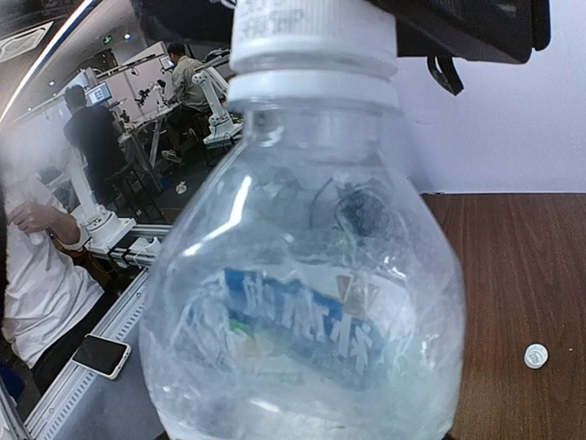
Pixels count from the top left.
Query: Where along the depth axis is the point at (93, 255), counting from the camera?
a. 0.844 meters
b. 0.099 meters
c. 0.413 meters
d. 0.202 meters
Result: a. 0.844 meters
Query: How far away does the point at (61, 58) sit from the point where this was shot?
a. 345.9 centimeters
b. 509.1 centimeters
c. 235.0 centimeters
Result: a. 345.9 centimeters
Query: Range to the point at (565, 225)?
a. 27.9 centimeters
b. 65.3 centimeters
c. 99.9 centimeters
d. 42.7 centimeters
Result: d. 42.7 centimeters
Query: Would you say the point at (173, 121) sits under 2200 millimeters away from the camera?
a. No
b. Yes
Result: a. No
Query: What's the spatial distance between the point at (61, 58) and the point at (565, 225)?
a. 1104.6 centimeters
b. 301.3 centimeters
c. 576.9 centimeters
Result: c. 576.9 centimeters
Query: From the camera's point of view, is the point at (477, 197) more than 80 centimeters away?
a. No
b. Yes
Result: a. No
